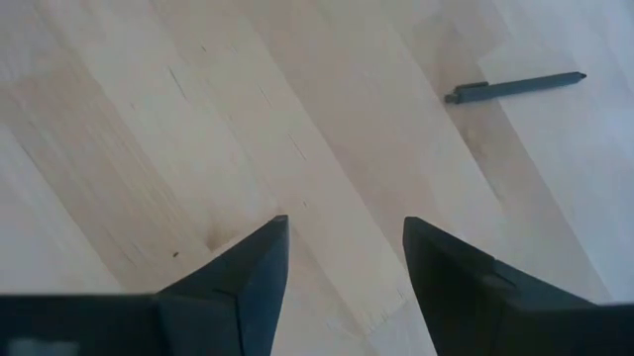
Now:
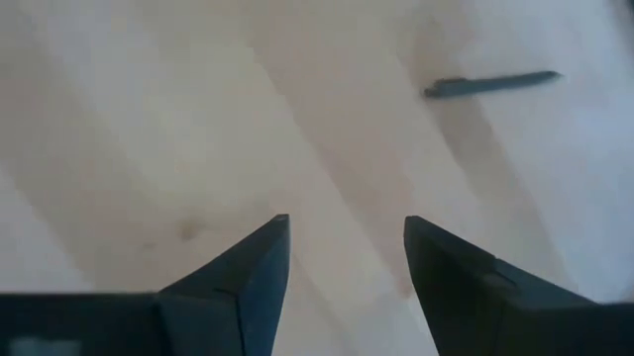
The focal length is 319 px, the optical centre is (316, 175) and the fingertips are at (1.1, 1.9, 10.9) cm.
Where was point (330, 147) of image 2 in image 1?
[349, 152]
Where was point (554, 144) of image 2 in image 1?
[580, 148]
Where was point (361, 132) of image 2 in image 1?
[380, 137]
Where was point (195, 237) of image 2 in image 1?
[220, 246]
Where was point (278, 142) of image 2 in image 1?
[298, 147]
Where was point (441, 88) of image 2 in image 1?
[461, 93]
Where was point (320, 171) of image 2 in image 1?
[339, 175]
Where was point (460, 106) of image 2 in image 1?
[481, 111]
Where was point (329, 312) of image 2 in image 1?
[346, 314]
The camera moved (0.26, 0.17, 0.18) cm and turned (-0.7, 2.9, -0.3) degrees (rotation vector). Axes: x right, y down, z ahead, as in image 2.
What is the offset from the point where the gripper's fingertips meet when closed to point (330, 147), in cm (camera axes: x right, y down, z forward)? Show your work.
Match in image 1: (349, 152)
Lens distortion: small
Without the rotation = (349, 152) rotated by (0.7, -2.9, 0.3) degrees = (333, 148)
Shift in x = 333 − 330 = 3 px, too small to triangulate
Depth by eye ≈ 20.5 cm
Right of the camera = (x − centre x) × depth ÷ focal length = (330 − 316) × 20.5 ÷ 319 = 0.9 cm
Down from the camera = (y − centre y) × depth ÷ focal length = (147 − 175) × 20.5 ÷ 319 = -1.8 cm
From the fingertips = (right, down, depth) − fingertips = (0.9, -1.8, 20.5) − (1.1, 1.9, 10.9) = (-0.2, -3.7, 9.6) cm
Between the fingers? no
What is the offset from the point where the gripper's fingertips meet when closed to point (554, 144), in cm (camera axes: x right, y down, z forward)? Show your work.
Match in image 1: (580, 148)
Lens distortion: small
Without the rotation = (580, 148) rotated by (0.7, -2.9, 0.3) degrees = (554, 146)
Shift in y = 146 − 144 = 2 px, too small to triangulate
Depth by eye ≈ 27.1 cm
Right of the camera ≈ 20.4 cm
Down from the camera ≈ -2.6 cm
From the fingertips = (right, down, depth) − fingertips = (20.4, -2.6, 27.1) − (1.1, 1.9, 10.9) = (19.3, -4.5, 16.2) cm
Between the fingers? no
